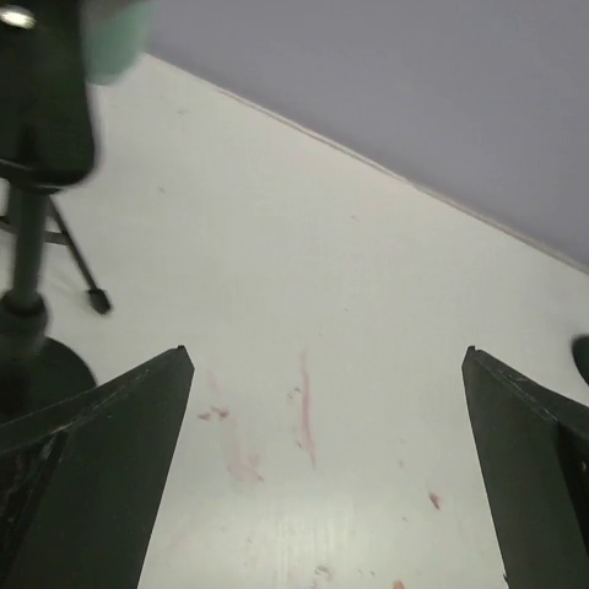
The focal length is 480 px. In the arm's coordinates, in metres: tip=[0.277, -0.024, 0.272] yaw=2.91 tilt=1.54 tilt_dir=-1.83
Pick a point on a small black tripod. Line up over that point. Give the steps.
Small black tripod: at (100, 295)
Going straight down, the gripper lands at: (132, 525)
Gap right in the image ~ -0.069 m
Gap up in the image ~ 0.157 m
Image right, in the arm's axes = (cos(yaw), sin(yaw)) = (cos(2.91), sin(2.91)) = (-0.973, 0.230)
Image up, in the arm's axes = (-sin(yaw), cos(yaw)) = (-0.230, -0.973)
Move = gap right * image right + gap up * image up = -0.069 * (-0.973, 0.230) + 0.157 * (-0.230, -0.973) = (0.031, -0.169) m
Target = tip + move = (0.277, -0.024) + (0.031, -0.169) = (0.308, -0.193) m
Distance to move = sqrt(0.031**2 + (-0.169)**2) = 0.172 m
Lined up before moving (within 0.02 m)? 0.172 >= 0.02, so no
